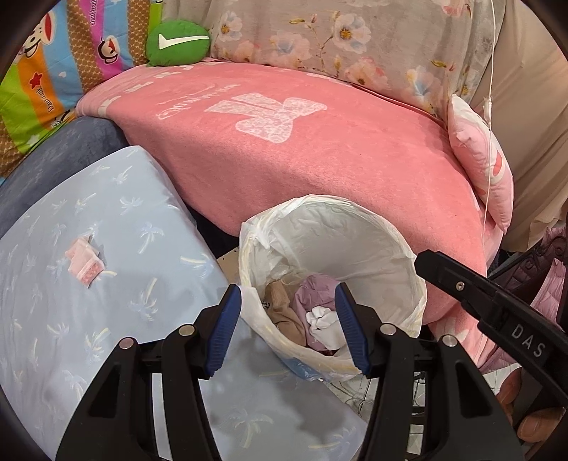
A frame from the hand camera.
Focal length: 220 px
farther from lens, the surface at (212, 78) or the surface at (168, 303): the surface at (212, 78)
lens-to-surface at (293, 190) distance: 35.6 centimetres
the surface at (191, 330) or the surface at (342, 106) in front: the surface at (191, 330)
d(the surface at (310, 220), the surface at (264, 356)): 21.9 centimetres
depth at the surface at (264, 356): 19.6 centimetres
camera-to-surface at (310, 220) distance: 34.8 centimetres
